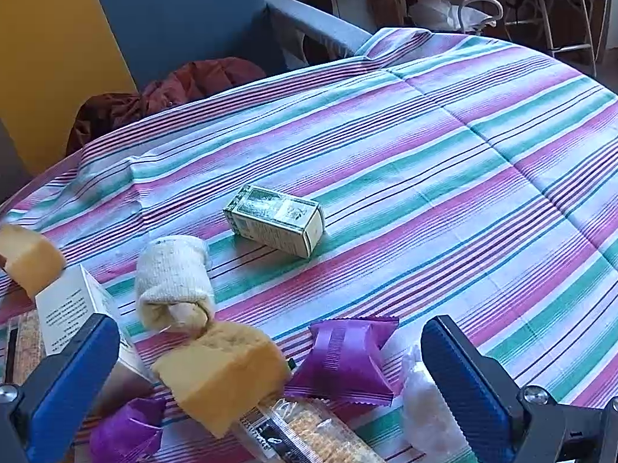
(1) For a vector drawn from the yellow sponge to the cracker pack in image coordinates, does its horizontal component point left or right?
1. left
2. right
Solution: 2. right
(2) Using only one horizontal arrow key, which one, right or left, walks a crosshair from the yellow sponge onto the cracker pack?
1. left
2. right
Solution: 2. right
